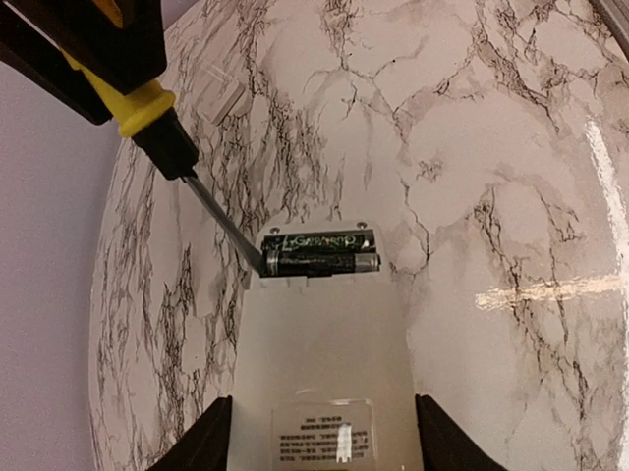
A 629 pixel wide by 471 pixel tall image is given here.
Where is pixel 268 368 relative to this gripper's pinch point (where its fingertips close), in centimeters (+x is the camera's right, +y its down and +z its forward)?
(-1.7, -1.5, 0.1)

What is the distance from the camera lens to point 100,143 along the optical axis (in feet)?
1.777

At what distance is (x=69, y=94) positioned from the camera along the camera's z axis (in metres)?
0.067

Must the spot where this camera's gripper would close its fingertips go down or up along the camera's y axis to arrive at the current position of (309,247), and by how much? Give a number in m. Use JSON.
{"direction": "up", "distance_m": 0.051}

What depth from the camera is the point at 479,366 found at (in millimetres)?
148

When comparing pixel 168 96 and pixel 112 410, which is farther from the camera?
pixel 112 410

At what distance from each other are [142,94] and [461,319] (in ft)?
0.548

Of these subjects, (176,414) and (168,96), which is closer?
(168,96)

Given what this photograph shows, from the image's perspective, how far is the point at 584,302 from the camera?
124 millimetres

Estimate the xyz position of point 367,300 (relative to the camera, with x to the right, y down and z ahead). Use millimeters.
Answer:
(15, 19, 107)

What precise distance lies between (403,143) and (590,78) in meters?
0.130

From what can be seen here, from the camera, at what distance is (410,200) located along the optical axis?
19.1cm

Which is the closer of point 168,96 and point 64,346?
point 168,96

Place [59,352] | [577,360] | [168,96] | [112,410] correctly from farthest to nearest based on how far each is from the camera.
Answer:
1. [59,352]
2. [112,410]
3. [577,360]
4. [168,96]

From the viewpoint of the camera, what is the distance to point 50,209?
0.453 meters

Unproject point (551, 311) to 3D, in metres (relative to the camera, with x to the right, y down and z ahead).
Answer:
(0.112, 0.034, 0.133)

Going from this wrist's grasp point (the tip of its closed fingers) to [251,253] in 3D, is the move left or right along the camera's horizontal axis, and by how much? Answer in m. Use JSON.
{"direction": "left", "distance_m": 0.026}

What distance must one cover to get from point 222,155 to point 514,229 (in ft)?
0.875

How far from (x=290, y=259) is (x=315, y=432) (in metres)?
0.063

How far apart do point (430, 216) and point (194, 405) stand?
25.5cm

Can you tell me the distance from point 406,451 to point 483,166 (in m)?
0.152

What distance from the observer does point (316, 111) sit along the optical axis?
25.2 centimetres

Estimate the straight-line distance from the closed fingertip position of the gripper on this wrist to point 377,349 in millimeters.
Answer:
26

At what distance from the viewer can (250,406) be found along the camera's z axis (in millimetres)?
86

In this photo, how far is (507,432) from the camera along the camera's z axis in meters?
0.130

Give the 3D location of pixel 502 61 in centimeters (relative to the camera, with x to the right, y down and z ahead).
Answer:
(11.7, -11.7, 17.0)

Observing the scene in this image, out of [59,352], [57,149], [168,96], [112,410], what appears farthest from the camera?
[57,149]
